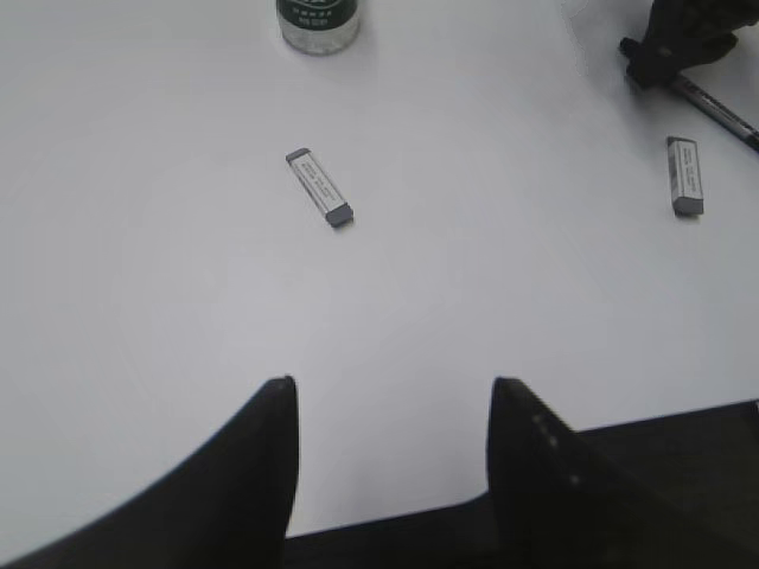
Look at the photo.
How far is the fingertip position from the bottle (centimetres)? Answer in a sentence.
The bottle is 34.4 cm away.
